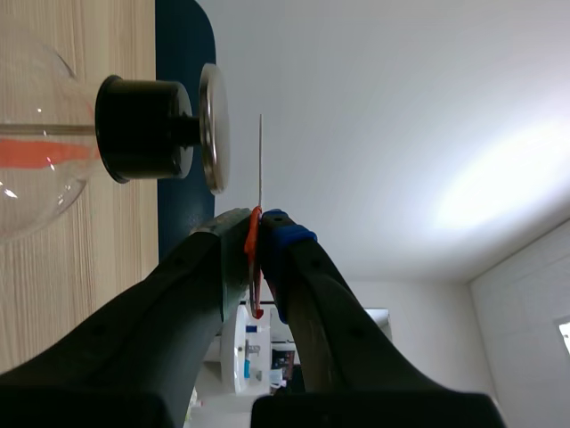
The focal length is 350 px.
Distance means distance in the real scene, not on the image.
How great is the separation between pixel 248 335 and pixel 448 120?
6.191ft

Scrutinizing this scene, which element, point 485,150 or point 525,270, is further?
point 525,270

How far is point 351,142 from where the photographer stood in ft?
4.255

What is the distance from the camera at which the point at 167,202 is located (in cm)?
55.4

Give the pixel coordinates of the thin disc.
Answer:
(260, 160)

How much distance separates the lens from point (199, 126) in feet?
0.402

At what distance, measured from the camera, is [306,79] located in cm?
106.5

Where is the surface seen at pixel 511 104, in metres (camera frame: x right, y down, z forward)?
(0.733, -0.355, 1.141)

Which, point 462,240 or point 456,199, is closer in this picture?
point 456,199

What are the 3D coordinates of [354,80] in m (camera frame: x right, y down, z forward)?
(0.198, -0.403, 1.070)

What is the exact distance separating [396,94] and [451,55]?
18.6 centimetres

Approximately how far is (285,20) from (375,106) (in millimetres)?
412

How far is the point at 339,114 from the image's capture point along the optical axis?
1183 mm

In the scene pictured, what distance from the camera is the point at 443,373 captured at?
7.776ft

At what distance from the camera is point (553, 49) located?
976 millimetres

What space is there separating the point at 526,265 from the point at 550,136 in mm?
1092

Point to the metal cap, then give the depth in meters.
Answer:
(214, 129), 0.115 meters

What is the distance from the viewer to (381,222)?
1830 millimetres

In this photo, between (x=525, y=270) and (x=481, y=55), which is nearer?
(x=481, y=55)
